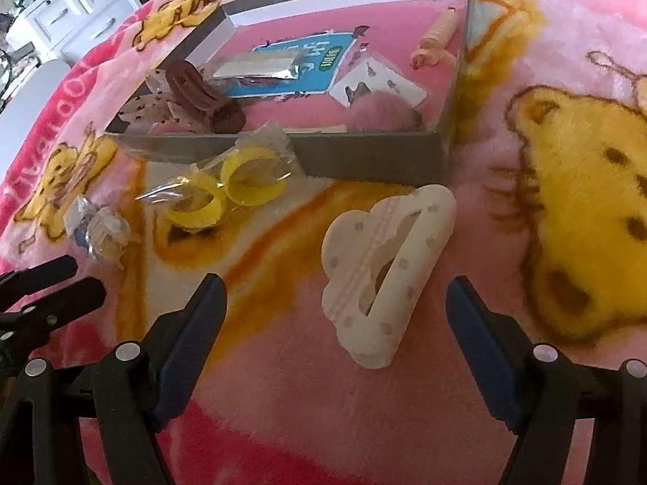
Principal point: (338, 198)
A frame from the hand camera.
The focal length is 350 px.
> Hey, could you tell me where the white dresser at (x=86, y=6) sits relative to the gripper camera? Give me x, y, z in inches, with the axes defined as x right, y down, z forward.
(-42.2, -31.1, 42.0)
